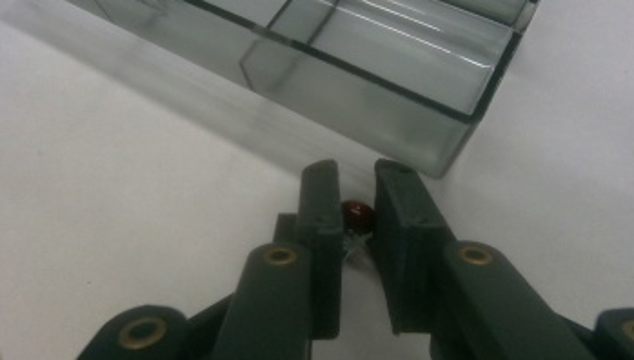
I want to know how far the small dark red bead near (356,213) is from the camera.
Approximately 3.8 inches.
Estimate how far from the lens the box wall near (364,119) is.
I'd estimate 3.8 inches.
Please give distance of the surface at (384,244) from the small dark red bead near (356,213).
roughly 0.5 inches
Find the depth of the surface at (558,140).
It's 4.7 inches away.
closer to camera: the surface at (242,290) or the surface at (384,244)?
the surface at (242,290)
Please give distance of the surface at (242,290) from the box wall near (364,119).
I get 2.1 inches.
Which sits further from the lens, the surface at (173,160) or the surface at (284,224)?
That would be the surface at (173,160).
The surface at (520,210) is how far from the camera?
Maybe 4.5 inches.
